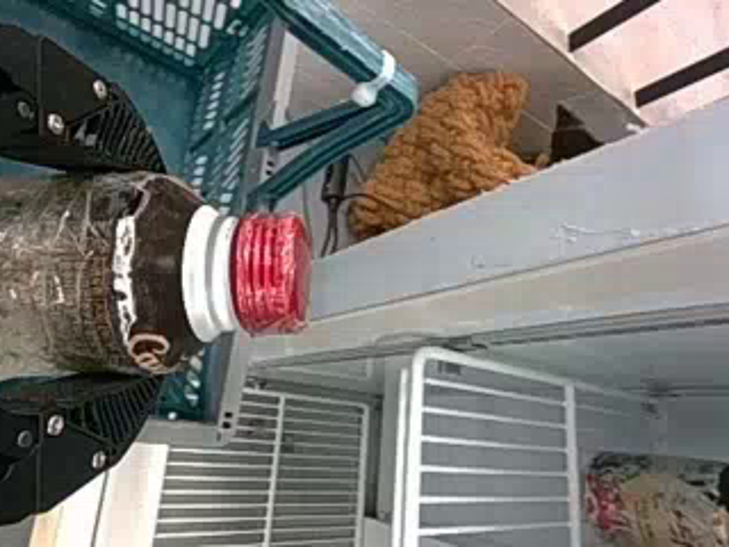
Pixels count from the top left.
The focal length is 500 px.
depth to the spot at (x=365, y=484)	81.2 cm
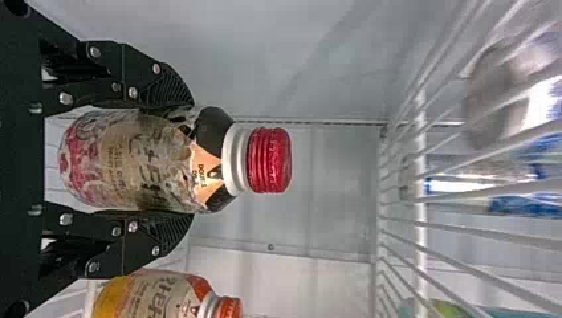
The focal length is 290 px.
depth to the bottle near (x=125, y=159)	14.1 cm
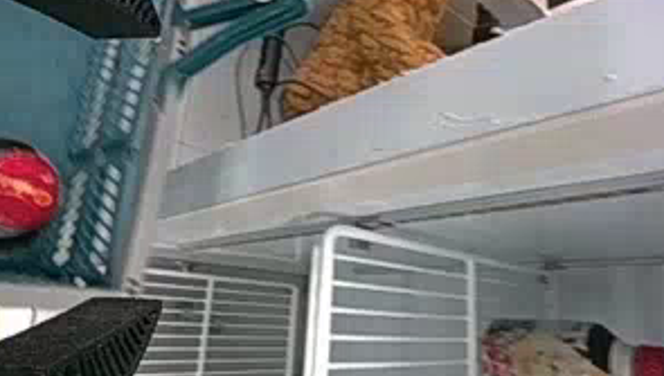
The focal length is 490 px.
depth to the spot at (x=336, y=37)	112.4 cm
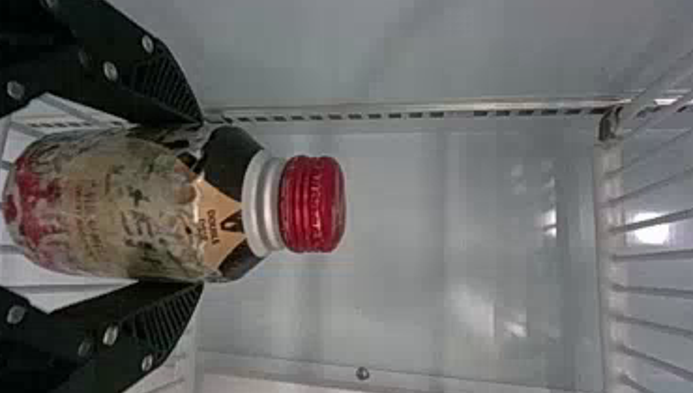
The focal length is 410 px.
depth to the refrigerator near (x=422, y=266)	29.3 cm
